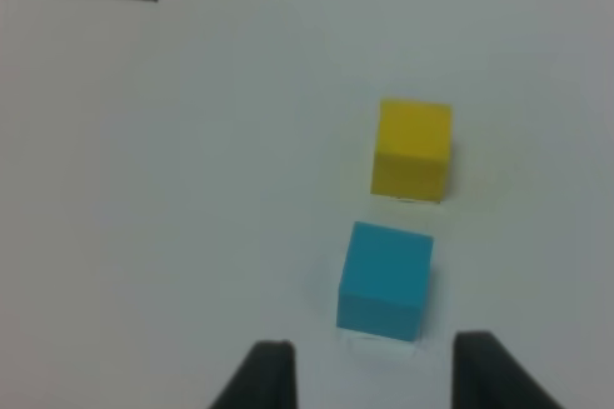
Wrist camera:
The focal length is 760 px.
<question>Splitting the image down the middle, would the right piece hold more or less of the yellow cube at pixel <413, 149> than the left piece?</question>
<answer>more</answer>
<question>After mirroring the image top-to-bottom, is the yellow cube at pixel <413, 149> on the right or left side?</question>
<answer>right</answer>
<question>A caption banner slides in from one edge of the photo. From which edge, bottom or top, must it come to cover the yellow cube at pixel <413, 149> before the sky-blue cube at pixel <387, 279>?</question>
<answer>top</answer>
